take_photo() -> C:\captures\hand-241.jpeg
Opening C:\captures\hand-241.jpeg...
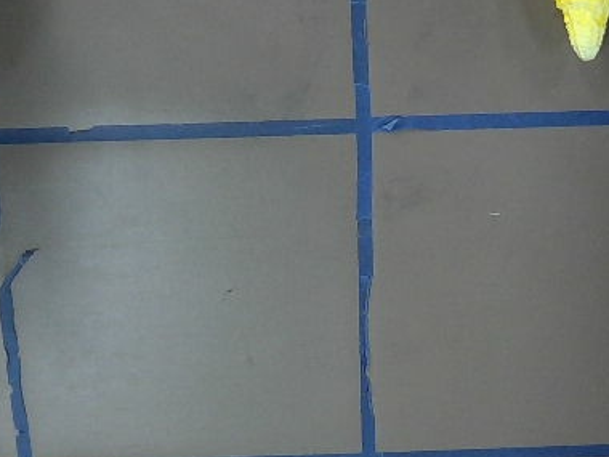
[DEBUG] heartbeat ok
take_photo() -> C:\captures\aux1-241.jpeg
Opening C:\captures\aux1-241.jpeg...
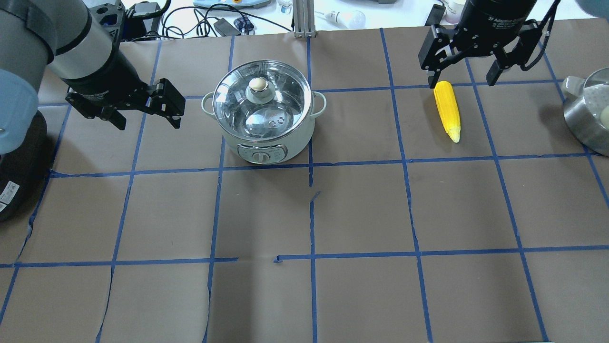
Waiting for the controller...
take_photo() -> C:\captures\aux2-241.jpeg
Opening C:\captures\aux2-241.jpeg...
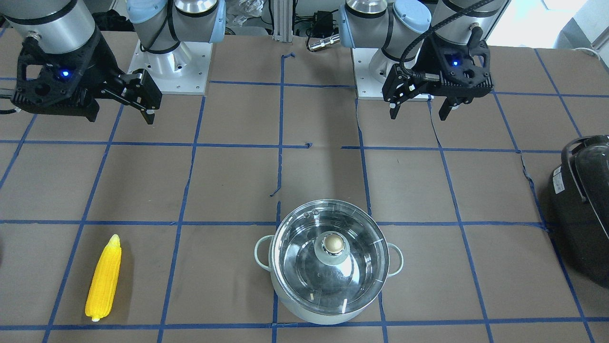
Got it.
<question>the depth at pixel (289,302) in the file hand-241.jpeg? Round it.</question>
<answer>20 inches.</answer>
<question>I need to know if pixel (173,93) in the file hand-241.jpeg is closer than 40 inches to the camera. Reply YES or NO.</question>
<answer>YES.</answer>
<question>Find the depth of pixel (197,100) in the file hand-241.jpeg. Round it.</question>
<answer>19 inches.</answer>
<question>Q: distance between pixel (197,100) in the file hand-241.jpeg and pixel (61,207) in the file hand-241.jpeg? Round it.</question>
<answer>5 inches.</answer>
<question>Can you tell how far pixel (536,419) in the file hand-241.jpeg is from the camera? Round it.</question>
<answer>21 inches.</answer>
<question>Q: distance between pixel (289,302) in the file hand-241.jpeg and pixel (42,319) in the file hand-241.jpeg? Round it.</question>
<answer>7 inches.</answer>
